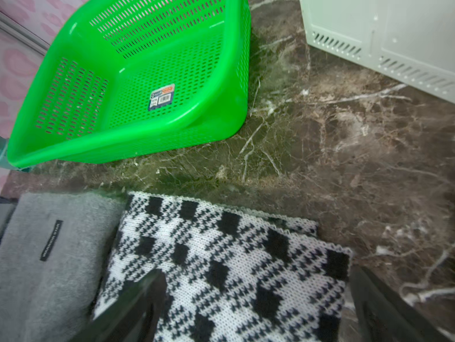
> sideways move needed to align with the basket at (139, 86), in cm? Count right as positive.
-21.9
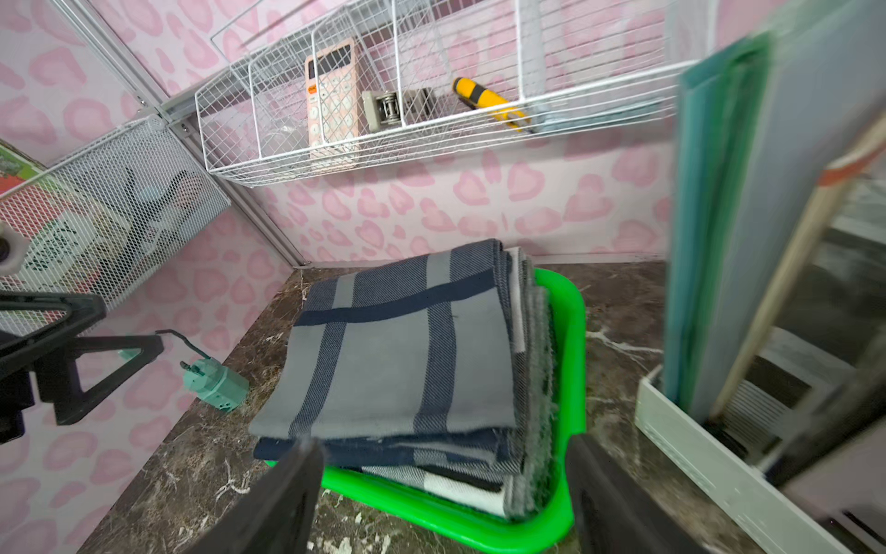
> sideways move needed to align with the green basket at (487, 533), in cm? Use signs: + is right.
3.5
